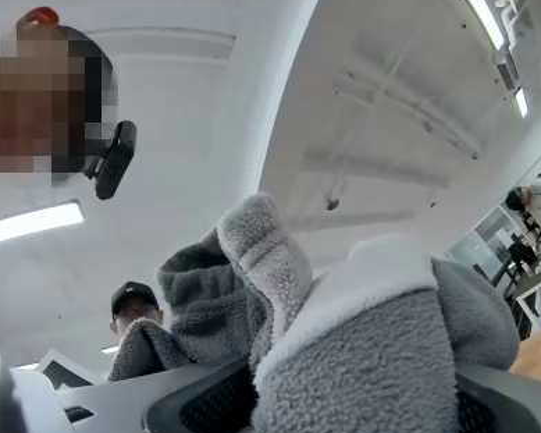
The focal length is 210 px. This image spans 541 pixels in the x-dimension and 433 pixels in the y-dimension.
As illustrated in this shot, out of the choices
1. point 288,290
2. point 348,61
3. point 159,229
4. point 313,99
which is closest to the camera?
point 288,290

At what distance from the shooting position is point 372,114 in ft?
7.658

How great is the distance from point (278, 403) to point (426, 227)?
19.199 feet

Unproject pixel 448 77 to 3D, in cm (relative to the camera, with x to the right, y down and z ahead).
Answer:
(221.3, -207.7, 202.0)

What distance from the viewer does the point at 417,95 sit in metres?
2.197

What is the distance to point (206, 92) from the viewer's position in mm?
1852

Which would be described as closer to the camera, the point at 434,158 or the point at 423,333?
the point at 423,333

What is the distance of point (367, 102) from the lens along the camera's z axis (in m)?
2.195

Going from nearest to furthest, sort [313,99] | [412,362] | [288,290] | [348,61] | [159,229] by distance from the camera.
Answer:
[412,362], [288,290], [313,99], [348,61], [159,229]

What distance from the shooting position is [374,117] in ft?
7.762

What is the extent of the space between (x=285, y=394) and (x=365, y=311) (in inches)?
1.52

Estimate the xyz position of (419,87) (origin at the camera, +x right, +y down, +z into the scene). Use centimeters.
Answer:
(174.2, -177.5, 210.7)

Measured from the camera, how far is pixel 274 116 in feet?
2.965

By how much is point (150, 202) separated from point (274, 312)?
8.879 feet

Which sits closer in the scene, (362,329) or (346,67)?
(362,329)

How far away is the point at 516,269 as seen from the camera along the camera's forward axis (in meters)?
1.513

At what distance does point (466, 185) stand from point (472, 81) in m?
2.716

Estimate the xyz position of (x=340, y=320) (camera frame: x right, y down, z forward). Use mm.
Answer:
(21, 33, 59)

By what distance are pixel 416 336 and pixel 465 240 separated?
660.3 centimetres

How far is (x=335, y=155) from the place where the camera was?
266.9 centimetres

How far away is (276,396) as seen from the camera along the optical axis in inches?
2.19

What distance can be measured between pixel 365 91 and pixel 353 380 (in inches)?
106.84
